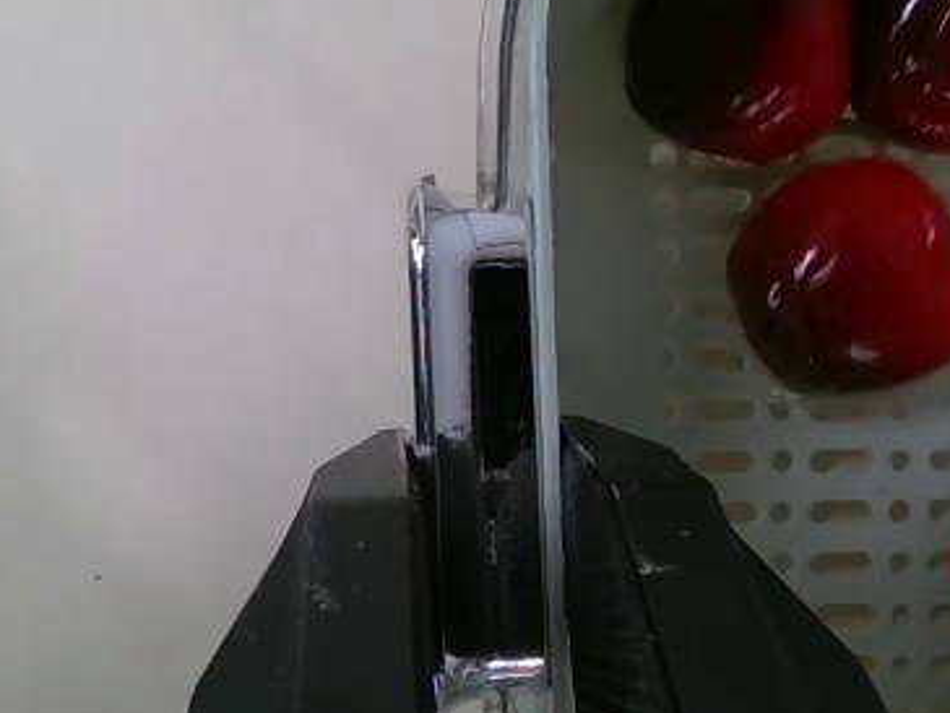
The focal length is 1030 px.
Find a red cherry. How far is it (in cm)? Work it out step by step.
Position in the image: (852, 271)
Edges: (809, 172), (894, 384)
Apparent span = sqrt((894 - 809)^2 + (384 - 172)^2) = 228 px
Actual span: about 3.2 cm
Depth = focal length * actual span / apparent span = 1030 * 3.2 / 228 = 14.5 cm
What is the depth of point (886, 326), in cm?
13.7
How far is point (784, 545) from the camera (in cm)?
15.5
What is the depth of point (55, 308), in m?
0.17
